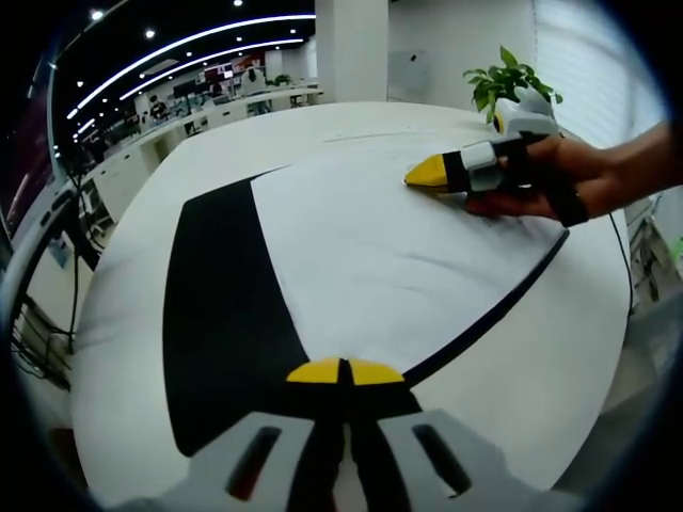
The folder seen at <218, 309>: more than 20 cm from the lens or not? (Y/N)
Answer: N
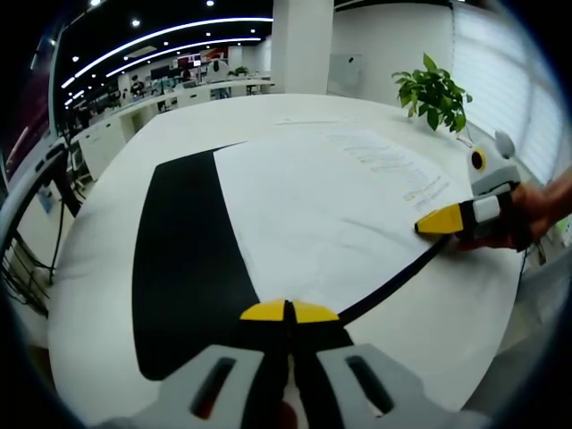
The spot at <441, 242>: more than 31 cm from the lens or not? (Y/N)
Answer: N
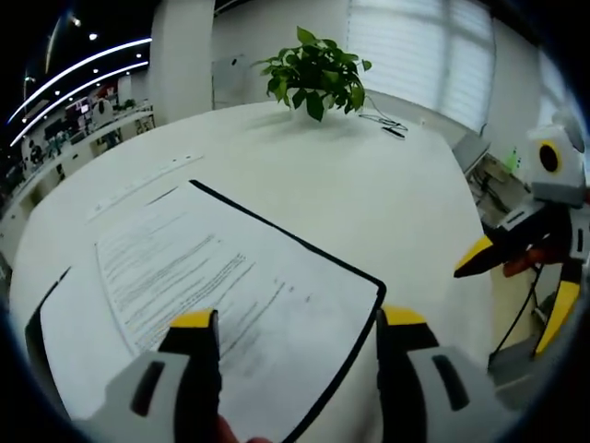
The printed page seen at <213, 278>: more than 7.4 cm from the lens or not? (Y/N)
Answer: Y
